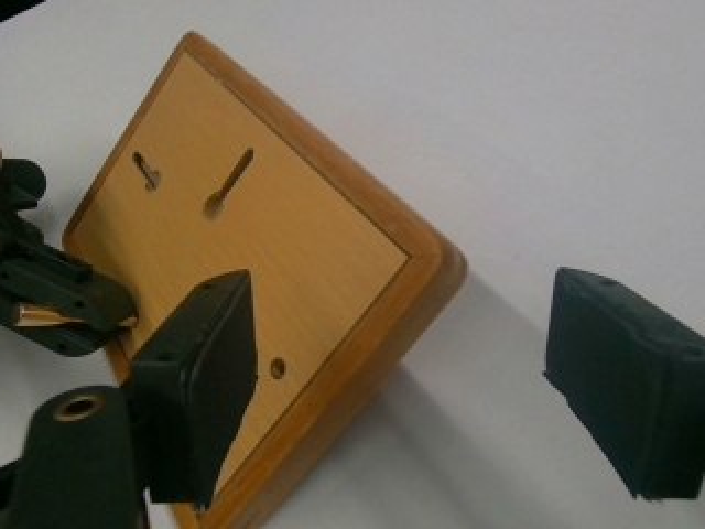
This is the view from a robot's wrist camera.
Looking at this photo, is pixel (549, 60) farther from the camera than pixel (476, 203)? Yes or no?
=> Yes.
Looking at this photo, is pixel (181, 397) farther from the camera than pixel (12, 131)? Yes or no?
=> No.
Looking at this photo, is pixel (655, 492) farther from the camera than pixel (659, 87)? Yes or no?
=> No.
Tell me the distance from the viewpoint to pixel (67, 360). Roughly is fine. Tell me briefly.
=> It's roughly 21 centimetres from the lens.
Estimate how far pixel (659, 87) lies from pixel (67, 360) in the physical scene. Roughly is fine. Tell me briefly.
=> My estimate is 31 centimetres.
Kindly provide the distance between pixel (181, 397) and pixel (655, 492). Roughly is fine. Tell me briefly.
=> Around 7 centimetres, point to point.
